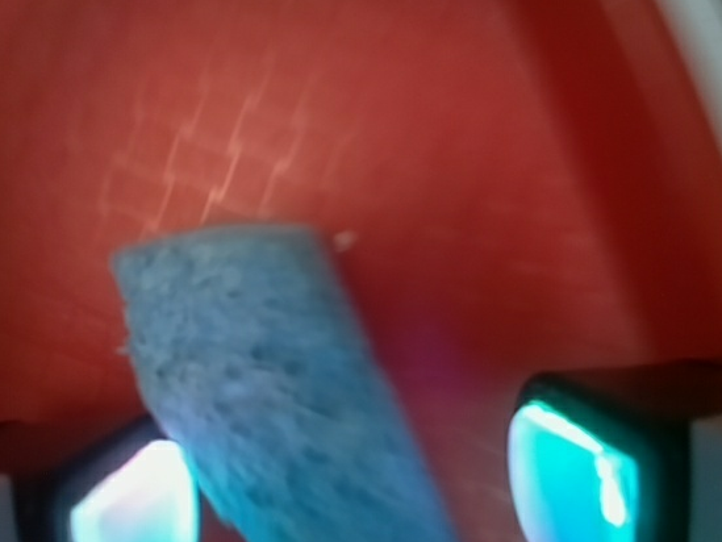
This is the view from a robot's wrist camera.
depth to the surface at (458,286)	0.093 metres
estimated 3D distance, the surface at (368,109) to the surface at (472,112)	0.022 metres
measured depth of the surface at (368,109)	0.094 metres
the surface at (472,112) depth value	0.094 metres
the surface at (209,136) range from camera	0.093 metres
